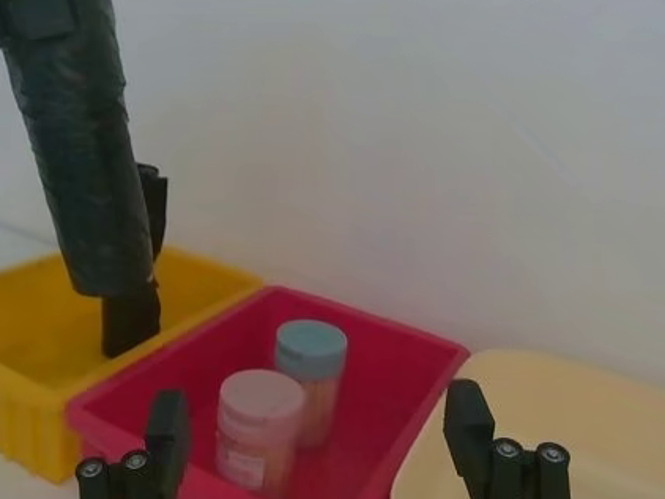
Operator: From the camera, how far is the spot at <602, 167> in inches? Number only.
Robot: 18.3
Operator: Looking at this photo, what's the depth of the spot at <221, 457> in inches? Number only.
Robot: 14.0
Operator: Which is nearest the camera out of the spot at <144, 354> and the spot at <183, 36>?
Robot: spot at <144, 354>
